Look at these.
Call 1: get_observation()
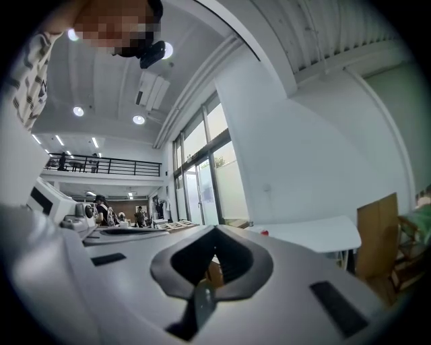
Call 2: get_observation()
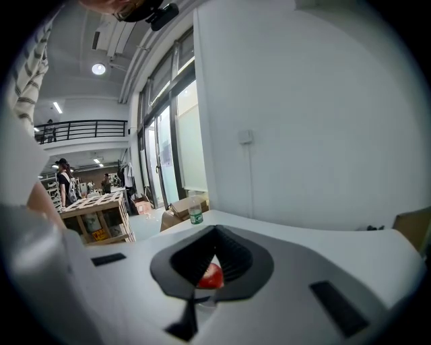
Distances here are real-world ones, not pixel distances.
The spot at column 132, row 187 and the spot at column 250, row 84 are 13 feet apart.
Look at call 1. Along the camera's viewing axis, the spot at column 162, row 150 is 17 feet out.
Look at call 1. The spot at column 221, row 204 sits 8 feet from the camera.
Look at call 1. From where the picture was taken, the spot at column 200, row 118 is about 11 feet away.
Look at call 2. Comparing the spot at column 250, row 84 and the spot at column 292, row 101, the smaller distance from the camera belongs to the spot at column 292, row 101.
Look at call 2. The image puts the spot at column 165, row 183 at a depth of 7 feet.
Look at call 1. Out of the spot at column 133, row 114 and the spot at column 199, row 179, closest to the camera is the spot at column 199, row 179.
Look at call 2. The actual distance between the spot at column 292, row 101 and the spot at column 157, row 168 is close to 8 feet.
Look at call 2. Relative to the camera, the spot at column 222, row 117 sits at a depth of 2 feet.
